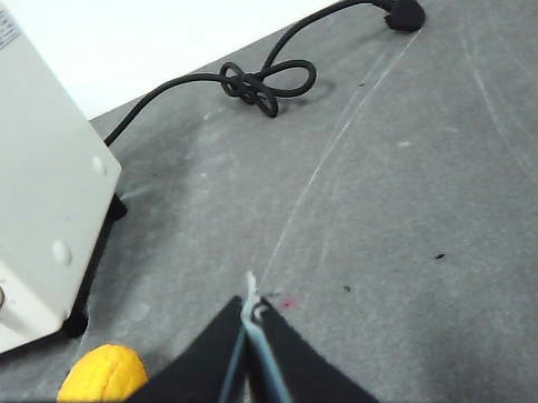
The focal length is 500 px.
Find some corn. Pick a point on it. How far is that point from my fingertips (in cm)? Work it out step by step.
Where the fingertips would meet: at (249, 306), depth ≈ 13.4 cm
Corn: at (105, 375), depth ≈ 26.1 cm
Forward = object depth - fingertip depth = 26.1 - 13.4 = 12.7 cm
Right of the fingertips ≈ -7.5 cm
Down from the fingertips ≈ 6.0 cm
Total distance = √(forward² + right² + down²) = √(12.7² + (-7.5)² + 6.0²) = 15.9 cm
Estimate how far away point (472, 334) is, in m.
0.231
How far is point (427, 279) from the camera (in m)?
0.266
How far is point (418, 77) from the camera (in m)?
0.437
